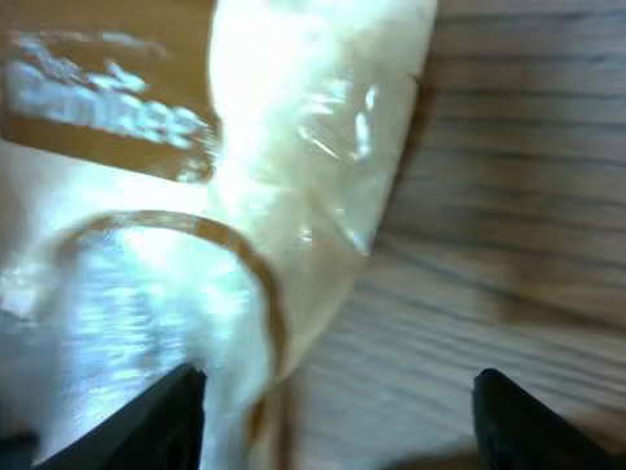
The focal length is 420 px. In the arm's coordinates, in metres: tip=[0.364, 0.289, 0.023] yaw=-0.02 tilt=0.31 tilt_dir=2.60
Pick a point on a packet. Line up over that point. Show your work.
Packet: at (166, 188)
Where the gripper would land: (376, 329)
Offset right in the image ≈ -0.066 m
Offset up in the image ≈ 0.037 m
Image right, in the arm's axes = (cos(yaw), sin(yaw)) = (cos(-0.02), sin(-0.02)) = (1.000, -0.020)
Image up, in the arm's axes = (-sin(yaw), cos(yaw)) = (0.020, 1.000)
Move = offset right × image right + offset up × image up = -0.066 × (1.000, -0.020) + 0.037 × (0.020, 1.000) = (-0.065, 0.038) m
New position = tip + move = (0.364, 0.289) + (-0.065, 0.038) = (0.299, 0.327) m
Length of the move = √((-0.065)² + 0.038²) = 0.075 m
Lined up before moving (within 0.02 m)? 0.075 ≥ 0.02, so no
